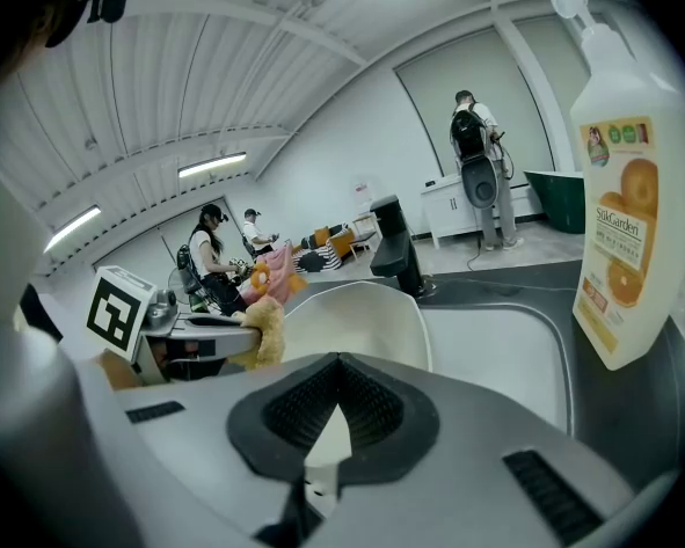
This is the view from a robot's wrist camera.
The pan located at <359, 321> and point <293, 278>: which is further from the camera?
I think point <293, 278>.
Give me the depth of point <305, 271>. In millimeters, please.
Looks like 3751 millimeters.
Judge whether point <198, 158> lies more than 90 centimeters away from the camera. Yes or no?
Yes
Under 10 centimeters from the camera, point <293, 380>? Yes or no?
Yes
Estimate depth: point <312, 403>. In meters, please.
It's 0.078 meters away.
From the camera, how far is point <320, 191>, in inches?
Depth: 133.2 inches.
